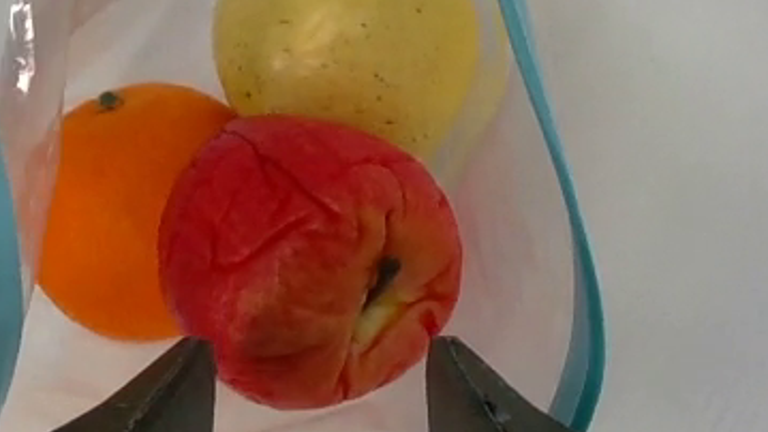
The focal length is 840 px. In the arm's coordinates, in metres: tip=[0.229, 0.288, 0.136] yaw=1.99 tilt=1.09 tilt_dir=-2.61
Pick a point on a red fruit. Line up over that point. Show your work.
Red fruit: pixel (306, 244)
Where the gripper would land: (341, 361)
Gap right in the image ≈ -0.004 m
Gap up in the image ≈ 0.023 m
Image right, in the arm's axes = (cos(yaw), sin(yaw)) = (cos(1.99), sin(1.99)) = (-0.407, 0.913)
Image up, in the arm's axes = (-sin(yaw), cos(yaw)) = (-0.913, -0.407)
Move = gap right * image right + gap up * image up = -0.004 * (-0.407, 0.913) + 0.023 * (-0.913, -0.407) = (-0.019, -0.013) m
New position = tip + move = (0.229, 0.288) + (-0.019, -0.013) = (0.210, 0.275) m
Distance to move = sqrt((-0.019)^2 + (-0.013)^2) = 0.023 m
Lined up before moving (within 0.02 m)? 0.023 >= 0.02, so no
